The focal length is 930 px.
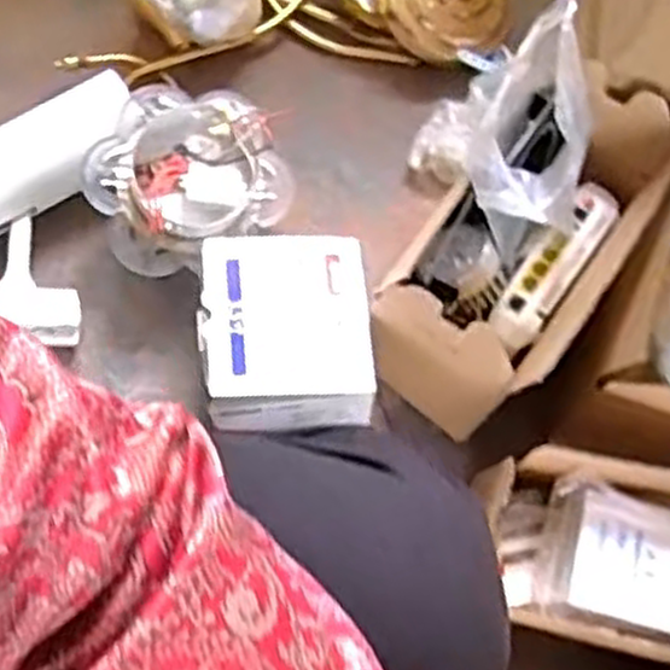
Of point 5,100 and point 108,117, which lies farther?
point 5,100

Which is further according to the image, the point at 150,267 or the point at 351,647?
the point at 150,267

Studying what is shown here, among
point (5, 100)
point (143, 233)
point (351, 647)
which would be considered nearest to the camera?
point (351, 647)

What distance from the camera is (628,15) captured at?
64.3 centimetres

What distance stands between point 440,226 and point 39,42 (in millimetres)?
453

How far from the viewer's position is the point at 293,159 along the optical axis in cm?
81.9

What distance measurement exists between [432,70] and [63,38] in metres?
0.346

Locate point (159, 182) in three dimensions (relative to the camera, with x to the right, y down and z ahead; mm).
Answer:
(-138, -120, 714)

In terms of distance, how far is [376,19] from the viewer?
0.864 meters

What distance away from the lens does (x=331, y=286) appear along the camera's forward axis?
67.3cm

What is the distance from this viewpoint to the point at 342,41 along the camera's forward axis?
88.0 cm

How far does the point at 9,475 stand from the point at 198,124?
0.582 m

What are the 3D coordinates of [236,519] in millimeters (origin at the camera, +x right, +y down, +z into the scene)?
(-25, 45, 229)

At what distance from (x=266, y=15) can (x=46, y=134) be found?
0.251 m

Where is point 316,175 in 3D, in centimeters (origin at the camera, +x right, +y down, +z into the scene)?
(-1.8, -14.2, 82.6)

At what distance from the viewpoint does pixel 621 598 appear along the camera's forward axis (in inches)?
23.96

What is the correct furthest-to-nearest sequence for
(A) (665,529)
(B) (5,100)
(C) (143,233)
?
(B) (5,100), (C) (143,233), (A) (665,529)

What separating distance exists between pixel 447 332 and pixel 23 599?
0.449 meters

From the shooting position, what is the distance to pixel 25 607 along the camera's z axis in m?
0.199

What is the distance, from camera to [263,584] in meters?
0.227

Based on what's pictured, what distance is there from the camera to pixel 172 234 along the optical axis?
723 mm

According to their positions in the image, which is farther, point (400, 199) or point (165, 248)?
point (400, 199)

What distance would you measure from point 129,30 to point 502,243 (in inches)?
16.20
